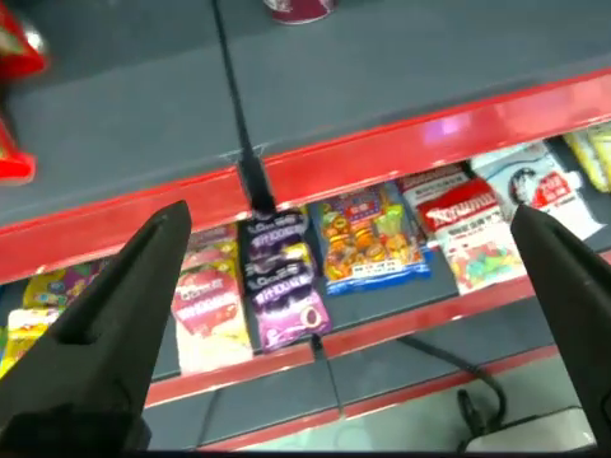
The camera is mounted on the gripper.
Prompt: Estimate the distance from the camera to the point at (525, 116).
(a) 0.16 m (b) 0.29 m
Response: b

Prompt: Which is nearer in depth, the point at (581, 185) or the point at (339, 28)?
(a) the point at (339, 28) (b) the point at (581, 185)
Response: a

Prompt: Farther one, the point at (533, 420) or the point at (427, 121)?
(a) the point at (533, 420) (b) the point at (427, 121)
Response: a

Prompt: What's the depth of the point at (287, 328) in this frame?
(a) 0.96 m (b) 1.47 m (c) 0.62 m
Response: c

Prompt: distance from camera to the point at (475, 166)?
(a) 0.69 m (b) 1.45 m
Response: a

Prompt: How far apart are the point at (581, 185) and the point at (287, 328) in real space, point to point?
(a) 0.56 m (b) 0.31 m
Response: a

